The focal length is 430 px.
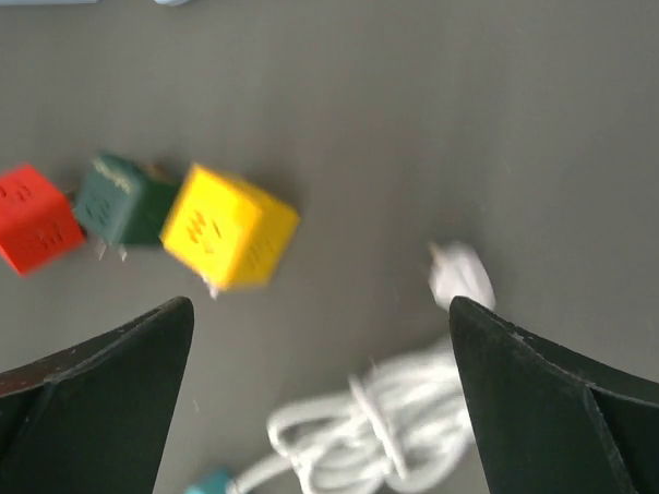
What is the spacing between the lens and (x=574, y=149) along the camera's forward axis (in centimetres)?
25.2

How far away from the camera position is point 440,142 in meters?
0.28

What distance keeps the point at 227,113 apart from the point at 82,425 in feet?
0.97

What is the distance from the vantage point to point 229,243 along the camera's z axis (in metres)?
0.27

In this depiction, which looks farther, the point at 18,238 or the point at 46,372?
the point at 18,238

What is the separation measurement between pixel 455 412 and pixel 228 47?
31.3 centimetres

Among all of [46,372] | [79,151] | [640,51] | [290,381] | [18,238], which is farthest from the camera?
[79,151]

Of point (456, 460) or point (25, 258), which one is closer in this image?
point (456, 460)

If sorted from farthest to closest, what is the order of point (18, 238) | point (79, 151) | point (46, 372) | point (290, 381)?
point (79, 151) → point (18, 238) → point (290, 381) → point (46, 372)

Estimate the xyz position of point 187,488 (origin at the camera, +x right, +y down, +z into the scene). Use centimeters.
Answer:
(-11.7, 19.8, 34.8)

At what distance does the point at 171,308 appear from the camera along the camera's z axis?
129 millimetres

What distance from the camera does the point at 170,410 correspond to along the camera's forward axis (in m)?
0.13

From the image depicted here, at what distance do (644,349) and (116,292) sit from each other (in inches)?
15.51

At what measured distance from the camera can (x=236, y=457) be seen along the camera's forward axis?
332 mm

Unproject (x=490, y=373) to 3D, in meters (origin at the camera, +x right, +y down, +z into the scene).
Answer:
(0.043, 0.034, 0.113)

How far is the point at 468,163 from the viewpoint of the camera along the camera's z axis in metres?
0.27

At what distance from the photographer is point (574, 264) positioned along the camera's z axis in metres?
0.25

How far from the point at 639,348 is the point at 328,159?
22.4 centimetres

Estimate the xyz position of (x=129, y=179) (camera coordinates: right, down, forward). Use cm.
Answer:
(-14.2, -4.8, 30.2)

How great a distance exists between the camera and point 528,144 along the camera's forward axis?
10.27 inches

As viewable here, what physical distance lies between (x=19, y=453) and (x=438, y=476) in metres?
0.24

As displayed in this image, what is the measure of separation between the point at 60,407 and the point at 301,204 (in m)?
0.25

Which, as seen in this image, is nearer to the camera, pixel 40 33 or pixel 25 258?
pixel 25 258
